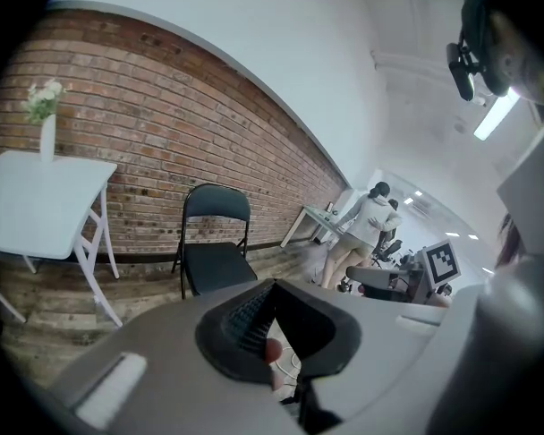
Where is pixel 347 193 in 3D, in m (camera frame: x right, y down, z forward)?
(1.594, -0.501, 2.591)

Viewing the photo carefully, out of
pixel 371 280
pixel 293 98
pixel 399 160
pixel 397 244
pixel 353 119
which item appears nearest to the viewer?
pixel 371 280

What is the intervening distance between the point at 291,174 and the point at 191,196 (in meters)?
0.976

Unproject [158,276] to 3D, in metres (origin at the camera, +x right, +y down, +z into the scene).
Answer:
(-0.865, 0.448, 0.821)

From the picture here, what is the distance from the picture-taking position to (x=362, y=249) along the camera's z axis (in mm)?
1218

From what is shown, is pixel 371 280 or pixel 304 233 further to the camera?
pixel 304 233

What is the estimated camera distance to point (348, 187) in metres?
2.573

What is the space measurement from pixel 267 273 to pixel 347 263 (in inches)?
35.59

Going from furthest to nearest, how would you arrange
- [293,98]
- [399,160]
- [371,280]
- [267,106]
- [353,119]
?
[399,160] → [353,119] → [267,106] → [293,98] → [371,280]

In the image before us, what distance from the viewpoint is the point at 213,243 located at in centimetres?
89.0

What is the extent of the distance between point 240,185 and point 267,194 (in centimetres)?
33.3

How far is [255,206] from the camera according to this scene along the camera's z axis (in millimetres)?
1279

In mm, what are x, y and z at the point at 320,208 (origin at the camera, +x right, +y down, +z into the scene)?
(871, -168, 2318)

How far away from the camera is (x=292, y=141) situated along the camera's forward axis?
1.080 metres

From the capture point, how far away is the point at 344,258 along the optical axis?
4.630ft

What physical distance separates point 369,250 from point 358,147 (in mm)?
1452

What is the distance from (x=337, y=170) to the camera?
5.838ft

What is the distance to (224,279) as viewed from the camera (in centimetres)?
68.3

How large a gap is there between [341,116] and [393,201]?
143.9cm

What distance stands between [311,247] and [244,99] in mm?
2622

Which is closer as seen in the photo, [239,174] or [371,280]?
[371,280]

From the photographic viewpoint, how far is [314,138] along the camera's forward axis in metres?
1.071

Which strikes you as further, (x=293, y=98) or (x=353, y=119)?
(x=353, y=119)
